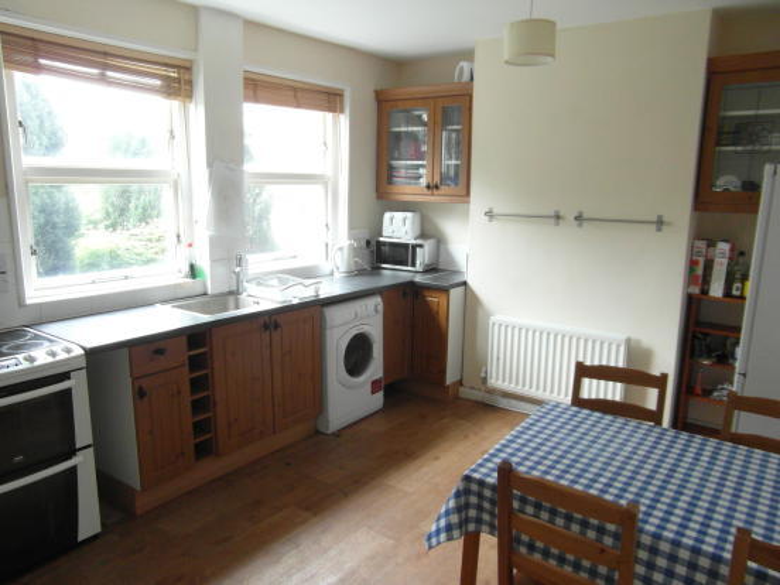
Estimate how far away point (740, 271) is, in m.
3.202
